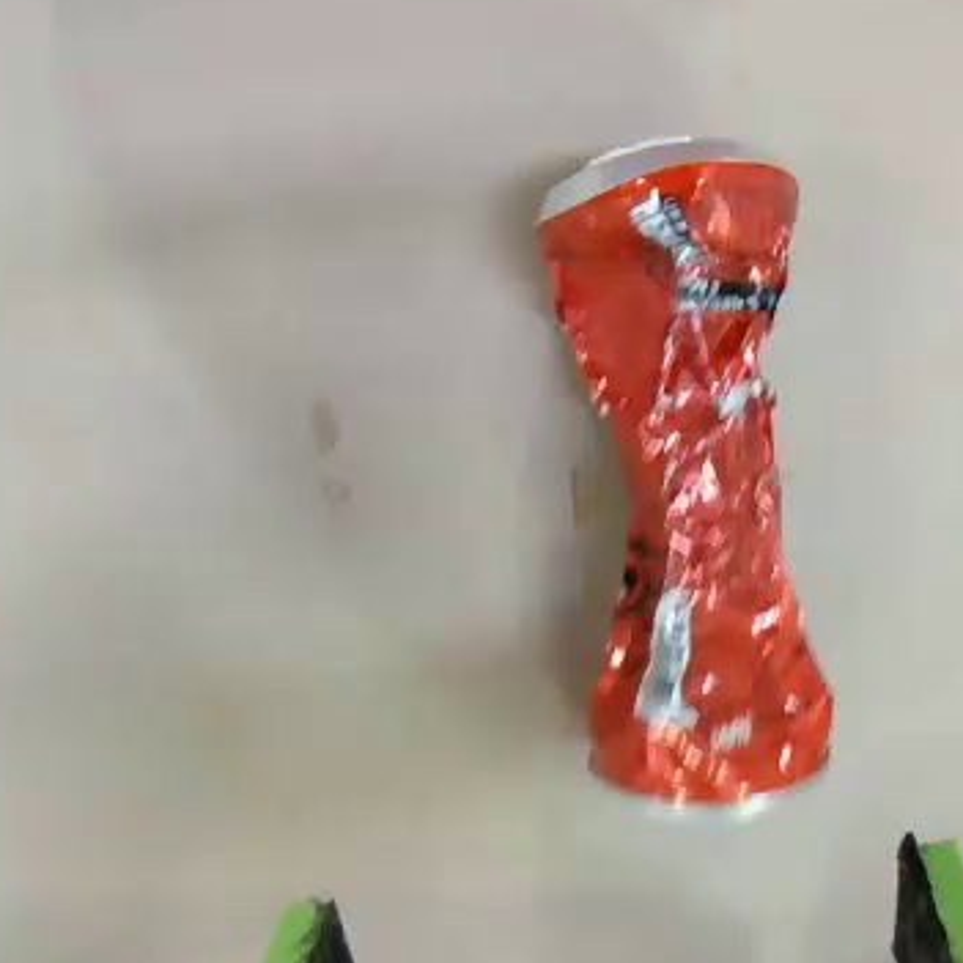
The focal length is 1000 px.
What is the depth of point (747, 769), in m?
0.19
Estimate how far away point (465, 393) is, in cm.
21.0
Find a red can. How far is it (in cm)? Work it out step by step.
Location: (692, 481)
Edge pixels: (662, 141), (709, 803)
Apparent size = √((709 − 662)² + (803 − 141)²) = 664 px
True size ≈ 12.6 cm
Distance = focal length × true size / apparent size = 1000 × 12.6 / 664 = 19.0 cm
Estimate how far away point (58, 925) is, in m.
0.22
